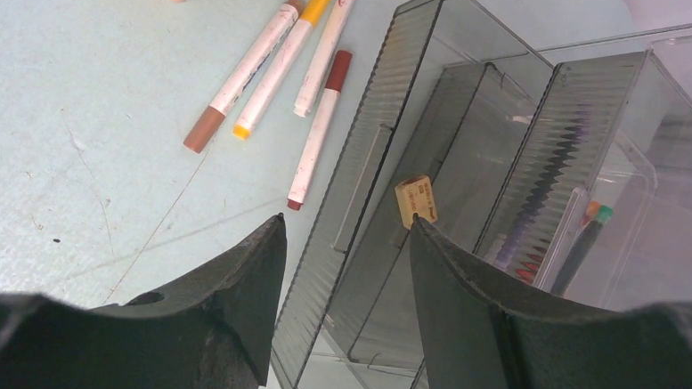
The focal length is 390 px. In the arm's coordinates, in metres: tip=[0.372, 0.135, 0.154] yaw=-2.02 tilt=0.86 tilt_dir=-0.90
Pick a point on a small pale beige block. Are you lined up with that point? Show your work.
Small pale beige block: at (415, 197)
Spot straight below the gripper: (258, 177)
Gap right in the image ≈ 0.087 m
Gap up in the image ≈ -0.010 m
Image right, in the arm's axes = (cos(yaw), sin(yaw)) = (cos(-2.02), sin(-2.02)) = (-0.434, -0.901)
Image up, in the arm's axes = (-sin(yaw), cos(yaw)) = (0.901, -0.434)
Move = gap right · image right + gap up · image up = 0.087 · (-0.434, -0.901) + (-0.010) · (0.901, -0.434) = (-0.047, -0.074) m
Goal = tip + move = (0.372, 0.135) + (-0.047, -0.074) = (0.325, 0.061) m
Length of the move = √((-0.047)² + (-0.074)²) = 0.088 m
Lined up (within 0.02 m)? 0.088 ≥ 0.02, so no
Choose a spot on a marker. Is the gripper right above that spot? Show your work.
Marker: at (265, 90)
Spot straight below the gripper: (258, 177)
Gap right in the image ≈ 0.004 m
Gap up in the image ≈ 0.060 m
Image right, in the arm's axes = (cos(yaw), sin(yaw)) = (cos(-2.02), sin(-2.02)) = (-0.434, -0.901)
Image up, in the arm's axes = (-sin(yaw), cos(yaw)) = (0.901, -0.434)
Move = gap right · image right + gap up · image up = 0.004 · (-0.434, -0.901) + 0.060 · (0.901, -0.434) = (0.052, -0.030) m
Goal = tip + move = (0.372, 0.135) + (0.052, -0.030) = (0.424, 0.105) m
Length of the move = √(0.052² + (-0.030)²) = 0.060 m
Lined up (within 0.02 m)? 0.060 ≥ 0.02, so no
